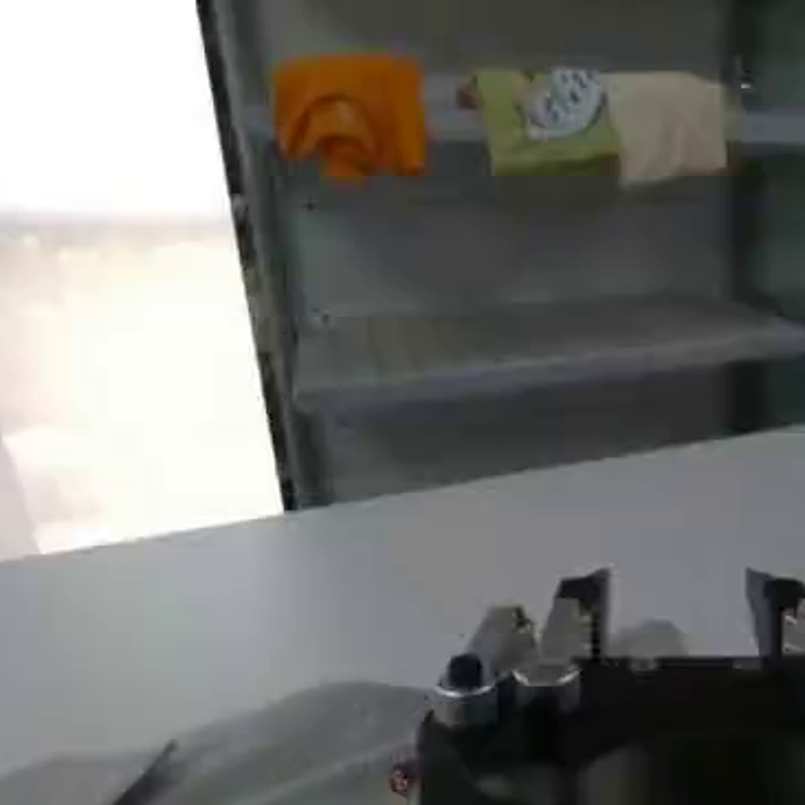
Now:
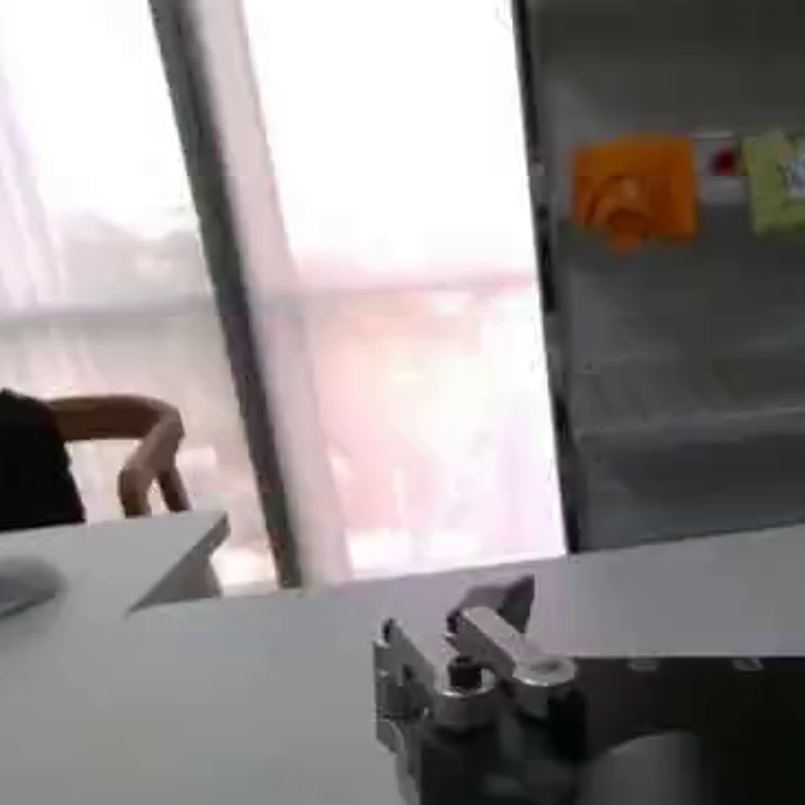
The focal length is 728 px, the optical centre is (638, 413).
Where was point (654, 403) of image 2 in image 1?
[391, 357]
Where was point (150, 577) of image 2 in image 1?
out of view
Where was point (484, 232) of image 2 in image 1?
[192, 158]
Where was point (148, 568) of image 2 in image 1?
out of view
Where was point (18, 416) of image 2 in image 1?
out of view
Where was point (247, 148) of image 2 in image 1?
out of view
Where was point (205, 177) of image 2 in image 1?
out of view
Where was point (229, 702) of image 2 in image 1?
out of view
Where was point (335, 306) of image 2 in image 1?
out of view
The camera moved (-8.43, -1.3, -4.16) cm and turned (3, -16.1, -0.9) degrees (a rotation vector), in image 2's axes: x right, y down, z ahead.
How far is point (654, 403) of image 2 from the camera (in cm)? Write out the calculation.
In image 1: (391, 357)
Lens distortion: small
With the camera's turn undone = (391, 357) rotated by (-3, 16.1, 0.9) degrees = (605, 395)
Disparity in x = 605 - 654 = -49 px
Pixels from centre = 605 - 638 = -33 px
Depth = (focal length * move right - pixels from centre * move ahead) / disparity = (728 * (-8.43) - (-33) * (-4.16)) / (-49) = (-6137.04 - 137.28) / (-49) = -6274.32 / (-49) = 128.0 cm
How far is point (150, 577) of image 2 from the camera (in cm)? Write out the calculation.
In image 1: out of view, so can't triangulate
Depth ~ 61.8 cm
